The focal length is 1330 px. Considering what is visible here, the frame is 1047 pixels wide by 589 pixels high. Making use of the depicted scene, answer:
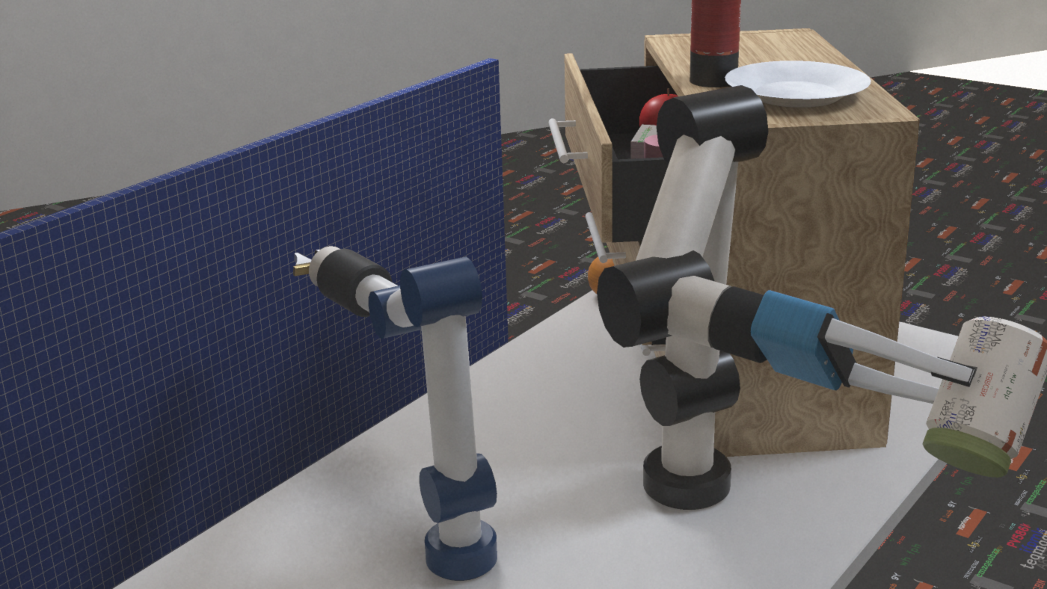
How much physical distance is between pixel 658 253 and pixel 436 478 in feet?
1.143

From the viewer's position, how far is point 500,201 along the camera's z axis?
7.866 ft

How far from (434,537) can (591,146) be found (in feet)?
1.649

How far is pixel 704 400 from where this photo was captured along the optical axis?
1.508 meters

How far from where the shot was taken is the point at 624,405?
5.864 ft

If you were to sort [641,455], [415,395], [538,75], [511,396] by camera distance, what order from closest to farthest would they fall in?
1. [641,455]
2. [511,396]
3. [415,395]
4. [538,75]

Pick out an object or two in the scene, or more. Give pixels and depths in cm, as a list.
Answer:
- jar [992, 398]: 108.3 cm

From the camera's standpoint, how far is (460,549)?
143.7 centimetres

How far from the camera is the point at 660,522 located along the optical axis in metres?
1.534

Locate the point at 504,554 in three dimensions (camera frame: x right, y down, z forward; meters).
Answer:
(-0.021, 0.291, 1.486)

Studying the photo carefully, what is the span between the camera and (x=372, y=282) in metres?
1.671

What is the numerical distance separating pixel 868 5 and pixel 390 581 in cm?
521.8

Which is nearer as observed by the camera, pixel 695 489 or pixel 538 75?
pixel 695 489

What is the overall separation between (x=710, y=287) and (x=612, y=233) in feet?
1.092

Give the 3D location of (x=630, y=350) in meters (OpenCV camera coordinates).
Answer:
(0.155, 0.081, 1.937)

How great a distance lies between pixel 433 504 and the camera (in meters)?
1.419

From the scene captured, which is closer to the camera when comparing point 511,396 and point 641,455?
point 641,455

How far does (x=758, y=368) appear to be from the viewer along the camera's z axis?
1.612 m
